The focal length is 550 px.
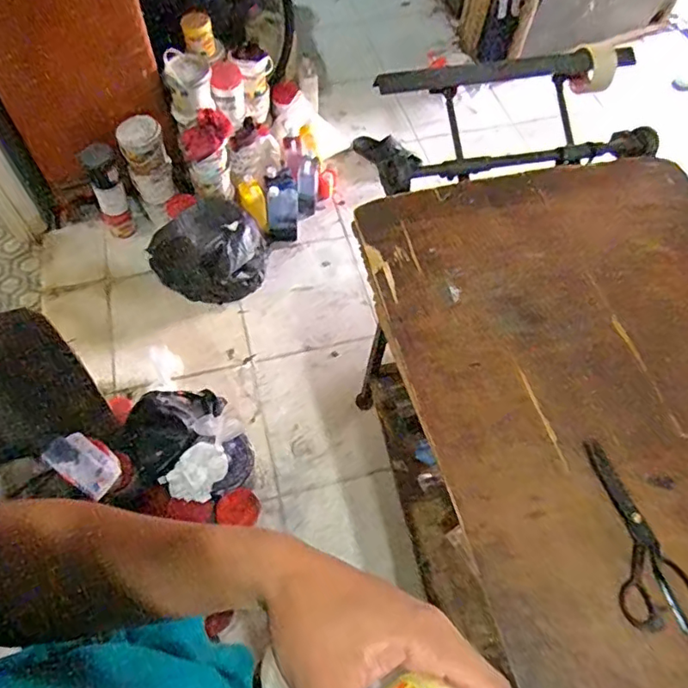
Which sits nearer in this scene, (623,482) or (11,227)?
(623,482)

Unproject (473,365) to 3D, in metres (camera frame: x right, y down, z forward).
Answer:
(0.184, 0.029, 0.800)

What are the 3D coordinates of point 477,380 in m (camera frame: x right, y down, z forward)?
(0.187, 0.051, 0.787)

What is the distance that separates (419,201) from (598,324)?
34.2 centimetres

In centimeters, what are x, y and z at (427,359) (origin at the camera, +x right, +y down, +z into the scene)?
(11.8, 2.2, 79.3)

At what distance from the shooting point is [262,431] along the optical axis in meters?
1.566

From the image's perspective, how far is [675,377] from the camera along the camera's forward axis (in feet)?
2.675

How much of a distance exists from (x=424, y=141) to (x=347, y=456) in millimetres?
1281

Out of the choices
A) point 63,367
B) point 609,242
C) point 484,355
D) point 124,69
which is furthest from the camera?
point 124,69

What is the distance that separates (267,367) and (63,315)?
2.359 ft

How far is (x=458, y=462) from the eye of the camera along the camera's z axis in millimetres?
722

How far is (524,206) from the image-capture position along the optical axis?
3.109ft

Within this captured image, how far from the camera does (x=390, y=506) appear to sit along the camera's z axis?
58.01 inches

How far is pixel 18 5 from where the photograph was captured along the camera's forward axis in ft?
3.794

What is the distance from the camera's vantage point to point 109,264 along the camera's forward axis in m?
1.768

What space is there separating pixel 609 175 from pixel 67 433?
1203 mm

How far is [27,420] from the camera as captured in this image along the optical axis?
1.140 meters

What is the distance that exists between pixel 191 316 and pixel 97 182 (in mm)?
523

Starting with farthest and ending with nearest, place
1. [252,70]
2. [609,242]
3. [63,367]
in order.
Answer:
[252,70] → [63,367] → [609,242]

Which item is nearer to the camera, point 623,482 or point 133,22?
point 623,482

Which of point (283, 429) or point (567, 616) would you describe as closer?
point (567, 616)

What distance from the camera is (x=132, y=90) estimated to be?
161.5 centimetres

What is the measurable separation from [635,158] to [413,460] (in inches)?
30.17
